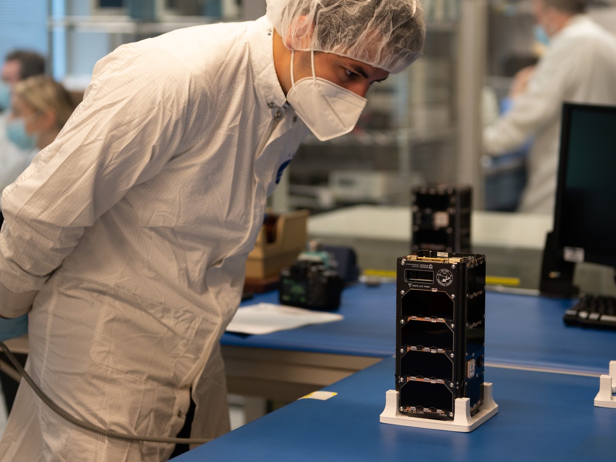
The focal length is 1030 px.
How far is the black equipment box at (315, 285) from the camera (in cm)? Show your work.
Opposite edges: (279, 285), (343, 285)
Real size: about 16.1 cm
Size in the image = 343 - 279 = 64 px
Depth = focal length * real size / size in the image = 1030 * 16.1 / 64 = 259.1 cm
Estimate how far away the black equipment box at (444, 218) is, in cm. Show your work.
Opposite edges: (441, 184), (441, 251)
Real size: about 17.5 cm
Size in the image = 251 - 184 = 67 px
Depth = focal length * real size / size in the image = 1030 * 17.5 / 67 = 269.0 cm
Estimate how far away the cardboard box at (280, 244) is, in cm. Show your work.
Opposite edges: (307, 210), (246, 277)
Real size: about 24.7 cm
Size in the image = sqrt((307 - 246)^2 + (277 - 210)^2) = 91 px
Depth = focal length * real size / size in the image = 1030 * 24.7 / 91 = 279.6 cm
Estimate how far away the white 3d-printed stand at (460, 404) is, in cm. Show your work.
Opposite edges: (379, 417), (497, 407)
Real size: about 18.7 cm
Size in the image = sqrt((497 - 379)^2 + (417 - 407)^2) = 118 px
Depth = focal length * real size / size in the image = 1030 * 18.7 / 118 = 163.2 cm
